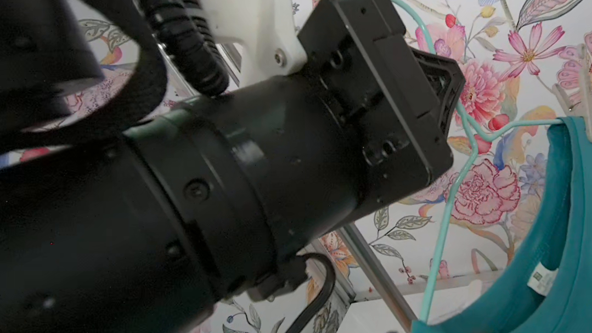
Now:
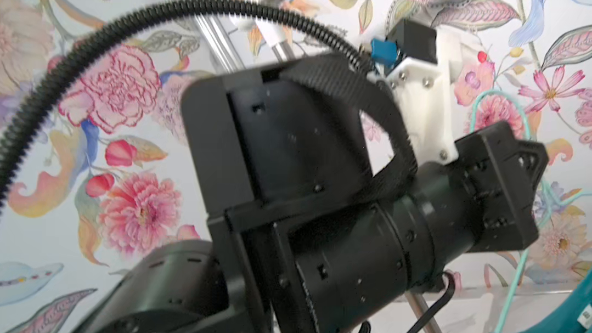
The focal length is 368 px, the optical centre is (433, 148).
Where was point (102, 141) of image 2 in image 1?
hidden
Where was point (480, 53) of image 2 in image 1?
[448, 17]
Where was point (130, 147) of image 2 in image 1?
hidden
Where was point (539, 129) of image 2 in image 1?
[518, 97]
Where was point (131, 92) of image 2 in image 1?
hidden
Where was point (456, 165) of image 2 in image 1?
moved
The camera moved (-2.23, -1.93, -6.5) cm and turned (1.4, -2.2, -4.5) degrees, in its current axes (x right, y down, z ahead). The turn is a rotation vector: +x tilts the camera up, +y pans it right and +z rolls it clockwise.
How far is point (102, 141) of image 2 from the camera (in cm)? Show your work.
In image 1: hidden, so can't triangulate
Depth by eye ≈ 61.0 cm
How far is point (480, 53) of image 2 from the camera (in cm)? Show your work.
In image 1: (448, 17)
Lens distortion: small, but non-square pixels can throw off triangulation
Depth by eye ≈ 63.9 cm
